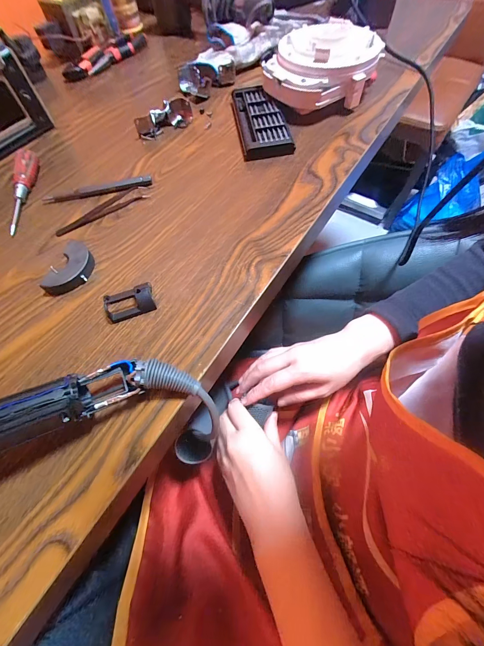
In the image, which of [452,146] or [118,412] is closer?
[118,412]

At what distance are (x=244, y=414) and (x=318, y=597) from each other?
0.148 metres

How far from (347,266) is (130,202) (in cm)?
34.1

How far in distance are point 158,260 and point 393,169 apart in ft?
3.925

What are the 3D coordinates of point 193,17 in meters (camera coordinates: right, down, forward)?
(-0.096, -0.605, 0.551)

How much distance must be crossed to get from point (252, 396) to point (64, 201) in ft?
1.095

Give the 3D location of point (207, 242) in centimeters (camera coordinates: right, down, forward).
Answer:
(-3.8, -8.9, 30.7)

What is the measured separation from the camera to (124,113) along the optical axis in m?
0.443

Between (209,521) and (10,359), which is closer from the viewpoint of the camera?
(10,359)

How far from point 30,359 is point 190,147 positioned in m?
0.335

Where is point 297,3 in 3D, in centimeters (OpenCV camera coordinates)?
(11.9, -67.6, 59.0)

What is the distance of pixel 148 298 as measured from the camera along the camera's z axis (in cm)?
26.4

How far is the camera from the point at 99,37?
52.6 cm

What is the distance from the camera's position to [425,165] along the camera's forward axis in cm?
109.6

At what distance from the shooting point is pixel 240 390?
0.323 meters

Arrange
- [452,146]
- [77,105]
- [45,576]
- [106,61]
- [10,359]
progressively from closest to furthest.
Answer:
1. [45,576]
2. [10,359]
3. [77,105]
4. [106,61]
5. [452,146]

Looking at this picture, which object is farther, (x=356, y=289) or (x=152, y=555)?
(x=356, y=289)

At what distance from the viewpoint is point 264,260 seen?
0.290m

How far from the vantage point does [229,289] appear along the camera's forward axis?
0.275 meters

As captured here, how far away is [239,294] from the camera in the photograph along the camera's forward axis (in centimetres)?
27.1

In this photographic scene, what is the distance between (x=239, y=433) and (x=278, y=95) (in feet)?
1.514

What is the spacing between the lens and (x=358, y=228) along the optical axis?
4.152ft

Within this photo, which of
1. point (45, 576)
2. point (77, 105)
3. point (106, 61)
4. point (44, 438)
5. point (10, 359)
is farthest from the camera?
point (106, 61)
